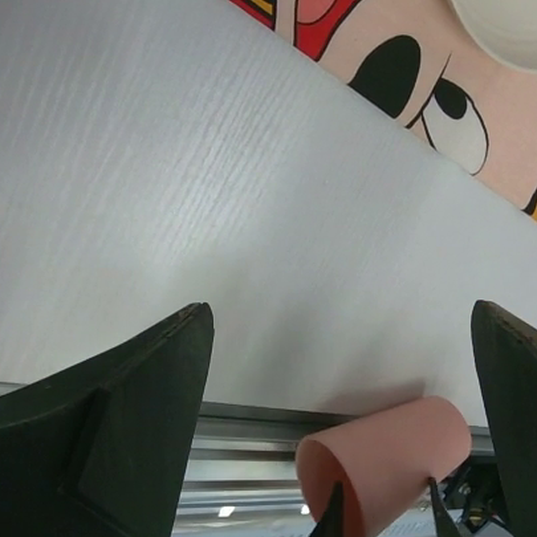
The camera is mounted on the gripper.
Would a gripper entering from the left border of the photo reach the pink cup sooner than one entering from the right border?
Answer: No
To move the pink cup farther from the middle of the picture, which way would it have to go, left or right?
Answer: Right
